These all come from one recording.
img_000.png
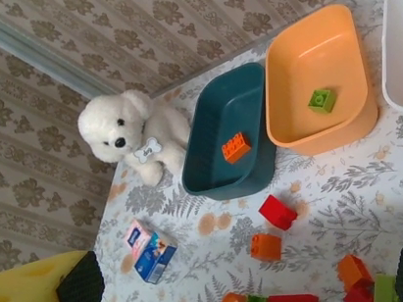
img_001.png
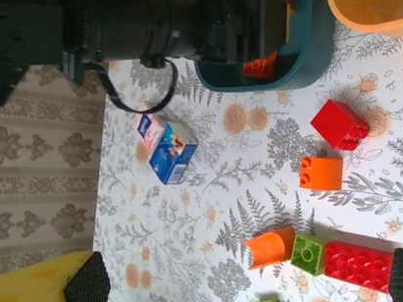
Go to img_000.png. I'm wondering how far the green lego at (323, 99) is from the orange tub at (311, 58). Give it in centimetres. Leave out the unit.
12.3

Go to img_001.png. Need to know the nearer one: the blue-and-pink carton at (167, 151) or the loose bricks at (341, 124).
loose bricks

